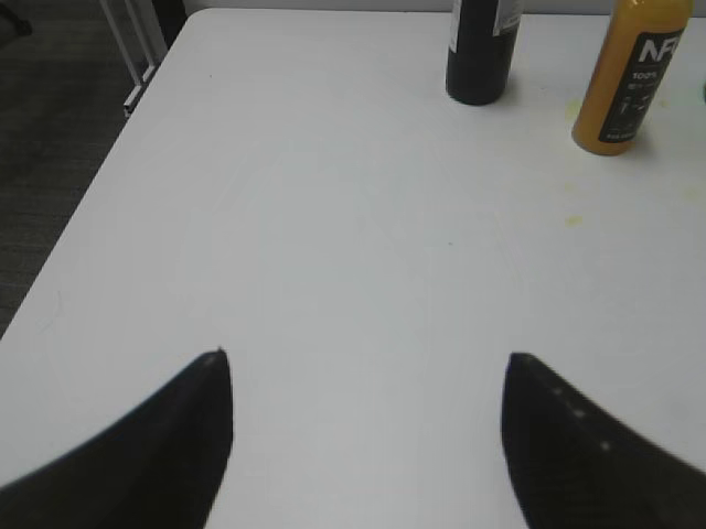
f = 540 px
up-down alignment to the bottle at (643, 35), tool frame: up 76 mm
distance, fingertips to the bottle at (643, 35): 388 mm
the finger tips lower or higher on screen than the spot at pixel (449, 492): higher
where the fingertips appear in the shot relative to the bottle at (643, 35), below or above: below
